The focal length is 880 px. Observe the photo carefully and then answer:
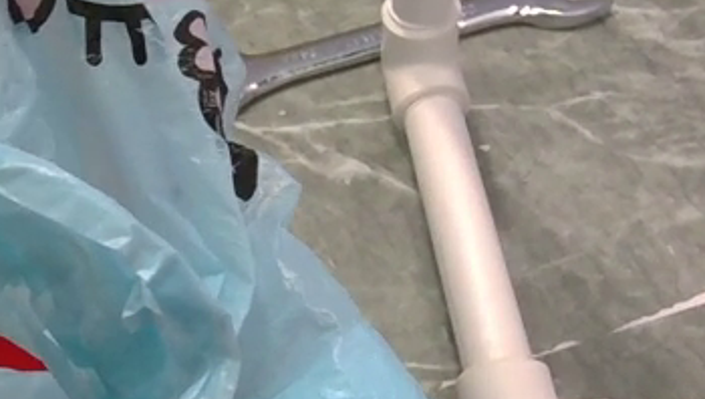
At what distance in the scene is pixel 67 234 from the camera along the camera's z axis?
0.298ft

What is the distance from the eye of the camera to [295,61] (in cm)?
44.2

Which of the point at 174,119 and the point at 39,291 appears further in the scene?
the point at 174,119

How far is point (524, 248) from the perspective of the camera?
38.4 centimetres

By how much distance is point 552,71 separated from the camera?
1.438 feet

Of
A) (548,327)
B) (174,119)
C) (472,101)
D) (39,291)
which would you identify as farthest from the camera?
(472,101)

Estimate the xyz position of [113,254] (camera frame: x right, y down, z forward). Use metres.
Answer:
(-0.025, 0.006, 0.090)

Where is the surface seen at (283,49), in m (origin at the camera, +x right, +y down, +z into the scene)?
(-0.037, -0.075, 0.453)

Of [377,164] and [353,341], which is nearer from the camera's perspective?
[353,341]

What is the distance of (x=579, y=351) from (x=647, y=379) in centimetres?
2.6

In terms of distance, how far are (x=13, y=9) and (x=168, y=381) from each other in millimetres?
80

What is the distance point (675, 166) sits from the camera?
1.329 ft

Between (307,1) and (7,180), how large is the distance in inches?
15.44

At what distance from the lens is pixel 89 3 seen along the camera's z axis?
0.463ft

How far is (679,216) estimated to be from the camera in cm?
39.1

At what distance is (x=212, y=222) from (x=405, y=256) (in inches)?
10.18

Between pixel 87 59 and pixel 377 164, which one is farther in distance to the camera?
pixel 377 164

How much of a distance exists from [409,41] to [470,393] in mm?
153

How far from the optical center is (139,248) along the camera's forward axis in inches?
3.60

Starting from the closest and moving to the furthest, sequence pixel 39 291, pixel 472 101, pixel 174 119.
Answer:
pixel 39 291, pixel 174 119, pixel 472 101

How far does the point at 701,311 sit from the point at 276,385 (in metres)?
0.27

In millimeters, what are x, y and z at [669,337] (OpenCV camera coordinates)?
(120, 54, 360)

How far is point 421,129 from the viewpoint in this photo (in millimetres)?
390
